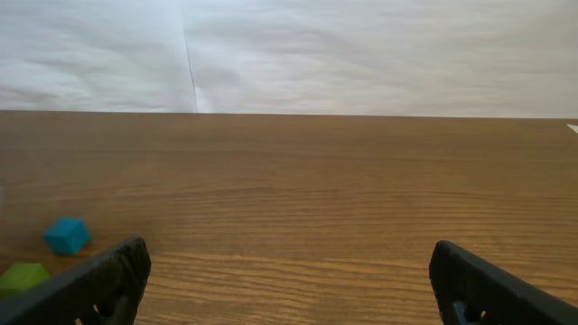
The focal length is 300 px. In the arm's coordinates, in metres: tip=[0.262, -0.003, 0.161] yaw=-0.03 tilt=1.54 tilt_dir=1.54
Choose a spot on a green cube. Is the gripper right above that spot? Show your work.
Green cube: pixel (25, 276)
Spot straight below the gripper: below the picture
Gap right in the picture ~ -0.238 m
Gap up in the picture ~ 0.102 m
Picture right, in the arm's axes = (cos(yaw), sin(yaw)) = (cos(-0.03), sin(-0.03)) = (1.000, -0.030)
Picture up, in the arm's axes = (-sin(yaw), cos(yaw)) = (0.030, 1.000)
Move = gap right * picture right + gap up * picture up = -0.238 * (1.000, -0.030) + 0.102 * (0.030, 1.000) = (-0.235, 0.109) m
New position = tip + move = (0.262, -0.003) + (-0.235, 0.109) = (0.027, 0.106) m
Length of the move = sqrt((-0.235)**2 + 0.109**2) = 0.259 m
Lined up (within 0.02 m)? 0.259 >= 0.02, so no
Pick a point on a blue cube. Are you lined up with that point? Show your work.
Blue cube: pixel (67, 236)
Spot straight below the gripper: below the picture
Gap right in the picture ~ -0.239 m
Gap up in the picture ~ 0.156 m
Picture right, in the arm's axes = (cos(yaw), sin(yaw)) = (cos(-0.03), sin(-0.03)) = (1.000, -0.030)
Picture up, in the arm's axes = (-sin(yaw), cos(yaw)) = (0.030, 1.000)
Move = gap right * picture right + gap up * picture up = -0.239 * (1.000, -0.030) + 0.156 * (0.030, 1.000) = (-0.234, 0.163) m
New position = tip + move = (0.262, -0.003) + (-0.234, 0.163) = (0.028, 0.160) m
Length of the move = sqrt((-0.234)**2 + 0.163**2) = 0.285 m
Lined up (within 0.02 m)? 0.285 >= 0.02, so no
